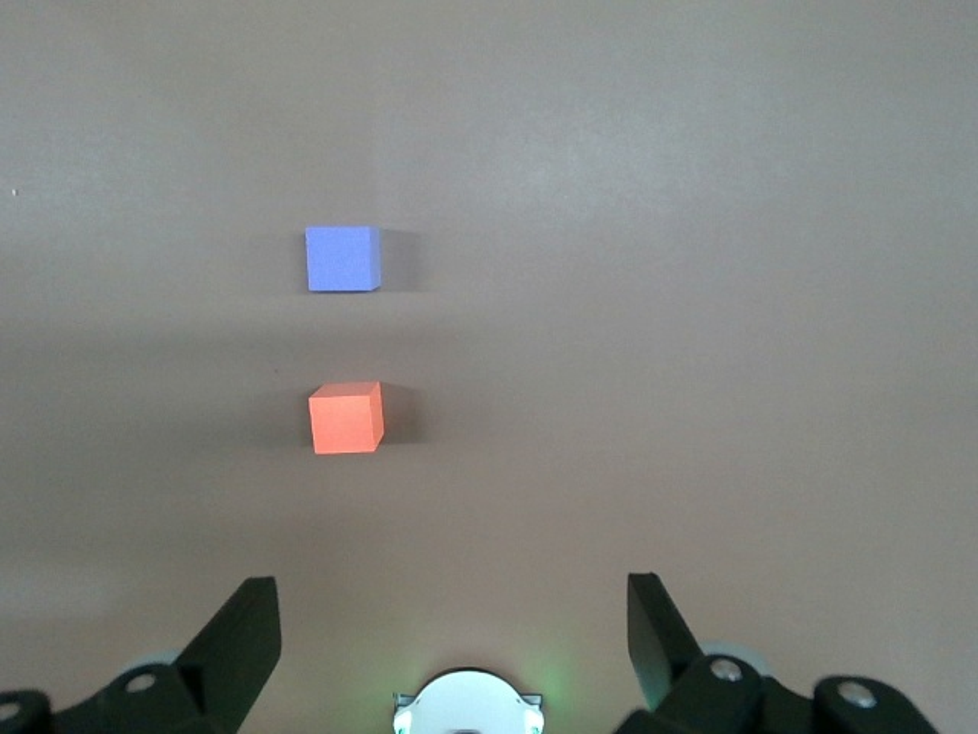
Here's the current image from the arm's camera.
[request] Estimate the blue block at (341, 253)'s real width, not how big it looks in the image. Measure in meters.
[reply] 0.068 meters
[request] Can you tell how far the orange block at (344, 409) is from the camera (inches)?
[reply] 23.5 inches
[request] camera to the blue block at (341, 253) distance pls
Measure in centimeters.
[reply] 56.6 centimeters
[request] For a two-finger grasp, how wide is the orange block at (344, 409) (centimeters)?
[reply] 7.2 centimeters
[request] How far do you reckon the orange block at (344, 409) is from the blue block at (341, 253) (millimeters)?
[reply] 155 millimeters
